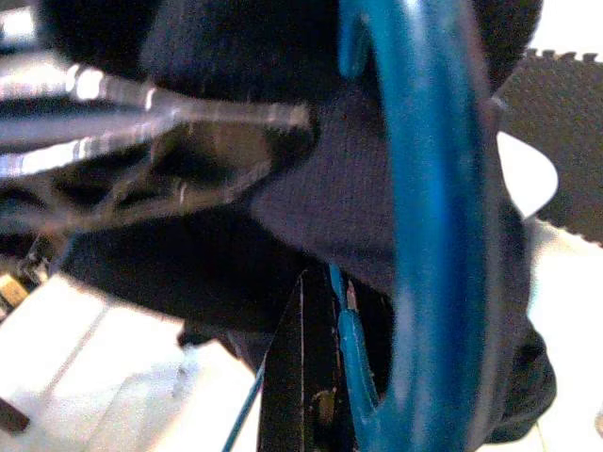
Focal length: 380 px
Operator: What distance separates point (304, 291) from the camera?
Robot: I'd estimate 3.3 inches.
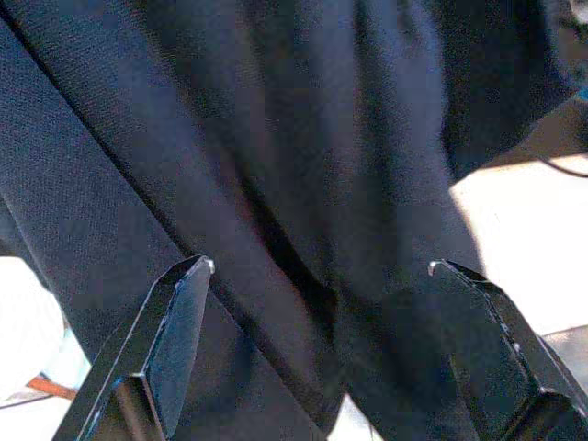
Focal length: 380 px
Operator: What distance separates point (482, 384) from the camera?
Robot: I'd estimate 2.9 inches.
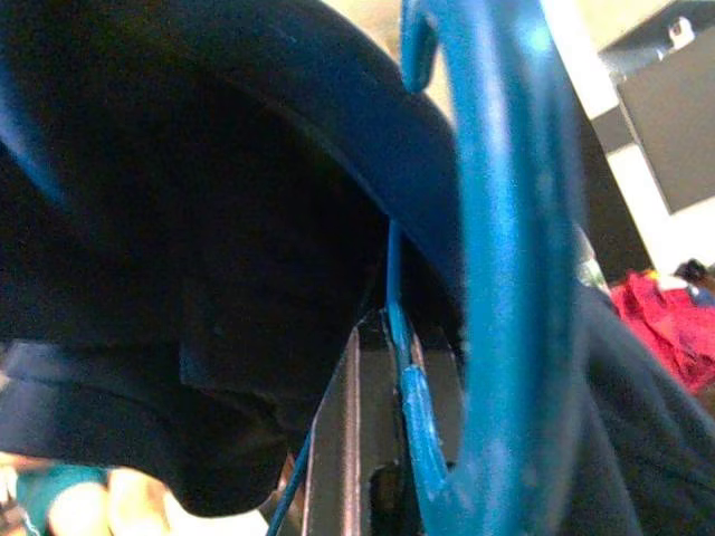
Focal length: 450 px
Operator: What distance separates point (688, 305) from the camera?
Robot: I'd estimate 29.5 inches.
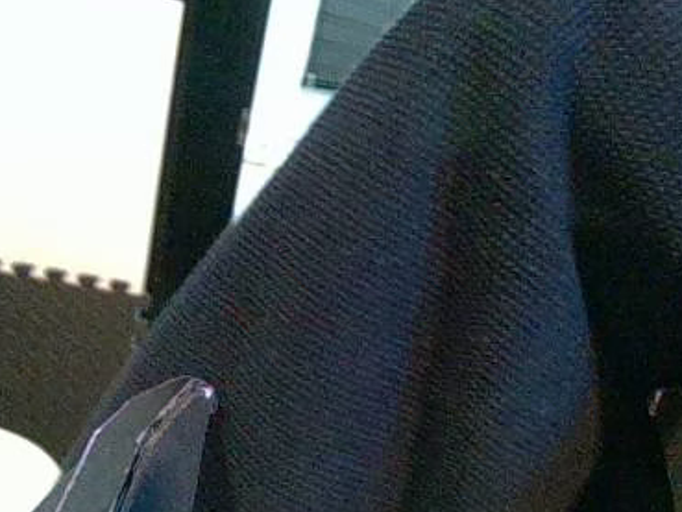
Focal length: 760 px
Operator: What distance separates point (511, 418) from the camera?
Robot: I'd estimate 3.8 inches.
